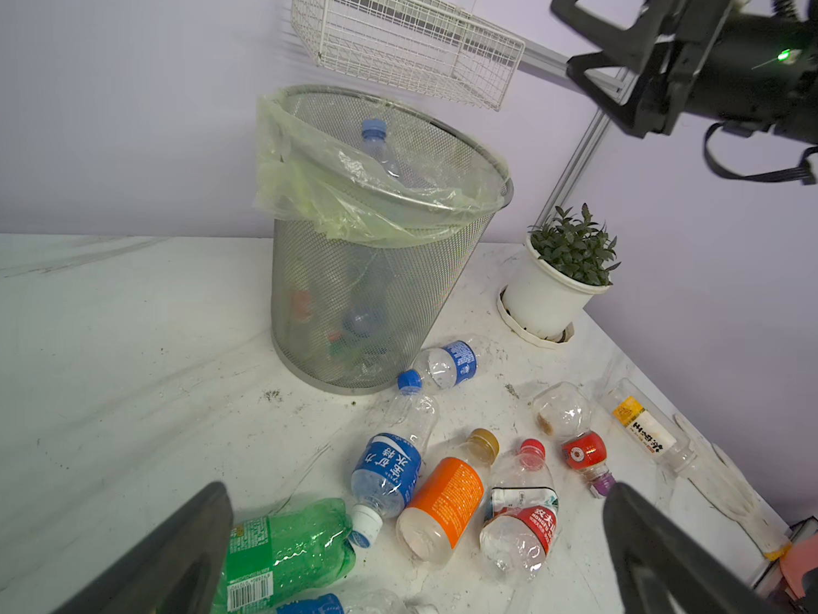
Prompt: Turned upside down, would this picture show the white cap near (366, 516) on the gripper's right?
Response: Yes

Prompt: Swiping the white cap near (366, 516) toward the gripper: right or left, from the camera's view?
Response: Right

